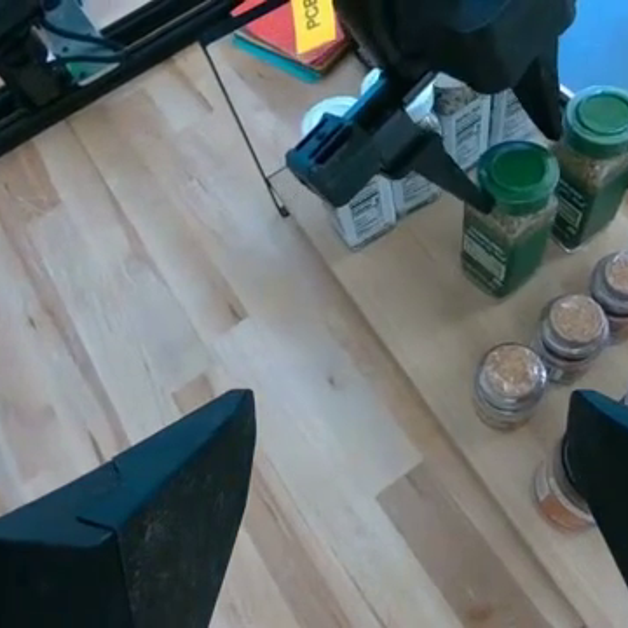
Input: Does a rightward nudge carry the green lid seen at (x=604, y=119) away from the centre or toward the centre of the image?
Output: Away from the centre
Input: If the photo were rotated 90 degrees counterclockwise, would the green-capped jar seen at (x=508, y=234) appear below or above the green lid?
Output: Below
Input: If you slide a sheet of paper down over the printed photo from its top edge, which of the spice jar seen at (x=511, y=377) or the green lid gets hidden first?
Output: The green lid
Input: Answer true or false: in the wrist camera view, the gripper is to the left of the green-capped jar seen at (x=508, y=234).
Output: True
